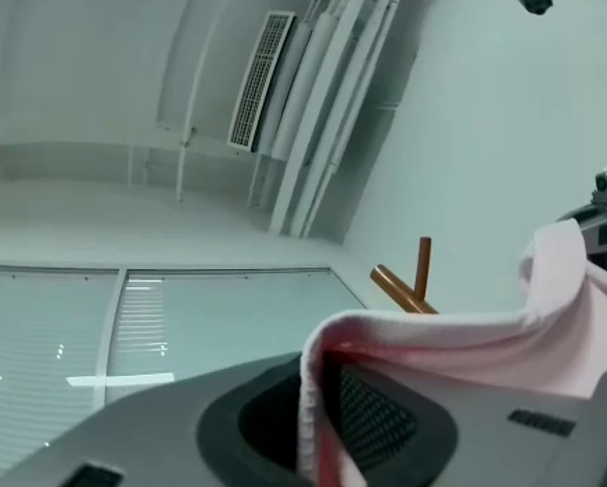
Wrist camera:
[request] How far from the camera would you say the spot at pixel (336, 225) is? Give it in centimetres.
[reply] 169.2 centimeters
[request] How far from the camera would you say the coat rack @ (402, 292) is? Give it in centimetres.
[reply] 26.3 centimeters
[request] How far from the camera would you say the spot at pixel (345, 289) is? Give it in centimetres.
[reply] 114.4 centimeters
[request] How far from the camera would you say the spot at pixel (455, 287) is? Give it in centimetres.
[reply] 86.9 centimeters
